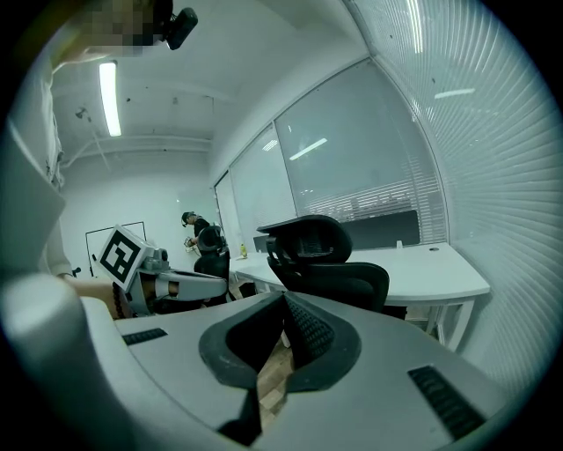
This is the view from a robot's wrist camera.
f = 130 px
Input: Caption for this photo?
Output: Wrist-camera view of a white office
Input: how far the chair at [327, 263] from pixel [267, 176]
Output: I get 59.6 inches.
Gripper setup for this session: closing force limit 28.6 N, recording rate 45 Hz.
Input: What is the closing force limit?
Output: The closing force limit is 28.6 N.
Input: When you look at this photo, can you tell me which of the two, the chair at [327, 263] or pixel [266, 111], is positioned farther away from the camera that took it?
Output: My answer is pixel [266, 111].
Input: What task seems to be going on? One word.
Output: Demonstration
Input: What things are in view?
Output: Office chairs, white desk, people, gripper, marker, windows
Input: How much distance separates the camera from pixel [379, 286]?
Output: Approximately 10.4 inches.
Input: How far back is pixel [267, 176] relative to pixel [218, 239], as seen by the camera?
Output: I'd say 25.2 inches.
